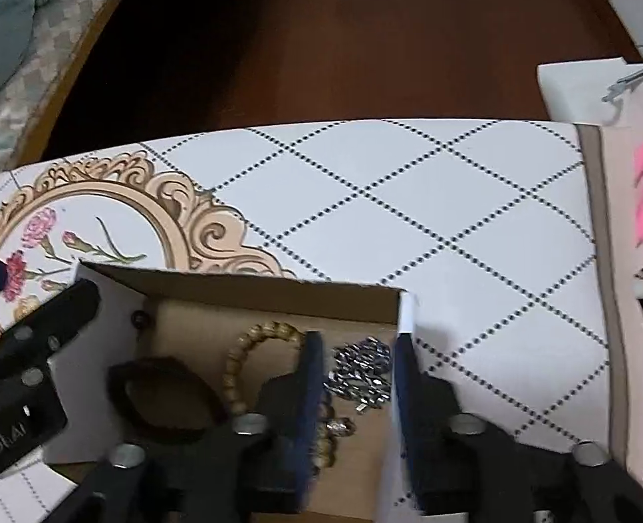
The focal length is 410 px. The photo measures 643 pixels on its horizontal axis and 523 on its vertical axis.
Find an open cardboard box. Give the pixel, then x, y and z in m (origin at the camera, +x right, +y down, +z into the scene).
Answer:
[349, 482], at (0.013, 0.119, 0.200)

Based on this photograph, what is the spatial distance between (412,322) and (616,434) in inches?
6.15

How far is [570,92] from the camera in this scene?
49.0 centimetres

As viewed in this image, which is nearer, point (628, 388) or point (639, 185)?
point (628, 388)

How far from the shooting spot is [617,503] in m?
0.05

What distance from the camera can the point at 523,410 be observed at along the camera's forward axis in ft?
0.64

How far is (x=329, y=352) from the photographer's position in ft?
0.73

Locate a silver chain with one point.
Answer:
(360, 371)

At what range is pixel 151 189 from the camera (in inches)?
11.44

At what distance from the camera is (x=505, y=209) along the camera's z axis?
23.2cm

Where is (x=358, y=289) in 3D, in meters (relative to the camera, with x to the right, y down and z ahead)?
(0.015, 0.011, 0.169)

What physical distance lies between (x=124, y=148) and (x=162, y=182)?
62 millimetres

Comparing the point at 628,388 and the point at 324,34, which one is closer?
the point at 628,388

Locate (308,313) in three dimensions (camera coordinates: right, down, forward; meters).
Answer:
(-0.007, 0.028, 0.223)

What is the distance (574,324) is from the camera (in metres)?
0.20

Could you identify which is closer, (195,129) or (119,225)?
(119,225)

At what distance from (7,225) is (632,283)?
1.738 ft

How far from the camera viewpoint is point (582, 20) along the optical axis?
775 millimetres

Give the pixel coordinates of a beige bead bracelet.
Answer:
(251, 340)

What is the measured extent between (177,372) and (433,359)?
0.468 ft

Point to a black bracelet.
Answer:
(161,398)
